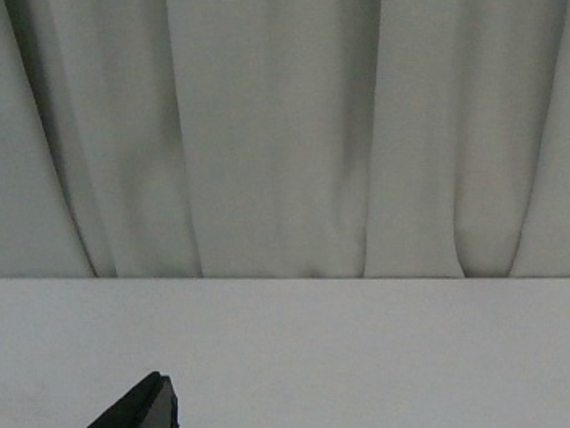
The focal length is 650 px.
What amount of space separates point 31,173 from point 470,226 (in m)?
0.350

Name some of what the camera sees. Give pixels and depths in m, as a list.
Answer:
- curtain [370,46]: 0.442 m
- white table [402,354]: 0.481 m

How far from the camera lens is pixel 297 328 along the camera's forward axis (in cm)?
51.6

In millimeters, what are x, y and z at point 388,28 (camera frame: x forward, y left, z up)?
(410, -66, 119)

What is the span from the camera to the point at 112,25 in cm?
45.2

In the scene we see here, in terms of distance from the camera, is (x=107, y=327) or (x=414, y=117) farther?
(x=107, y=327)

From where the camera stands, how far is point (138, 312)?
1.796 ft

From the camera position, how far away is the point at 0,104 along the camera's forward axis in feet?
1.603

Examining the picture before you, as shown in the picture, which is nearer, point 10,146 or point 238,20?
point 238,20

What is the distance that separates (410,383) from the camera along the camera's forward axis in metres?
0.454

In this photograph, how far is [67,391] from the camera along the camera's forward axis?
47.5 cm

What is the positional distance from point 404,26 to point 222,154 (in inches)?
6.45

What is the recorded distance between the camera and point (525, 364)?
46.2cm

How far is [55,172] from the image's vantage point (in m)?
0.534

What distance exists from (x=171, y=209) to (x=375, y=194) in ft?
0.552

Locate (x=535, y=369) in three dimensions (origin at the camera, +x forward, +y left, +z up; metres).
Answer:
(0.456, -0.185, -0.115)

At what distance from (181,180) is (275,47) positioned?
0.465 ft
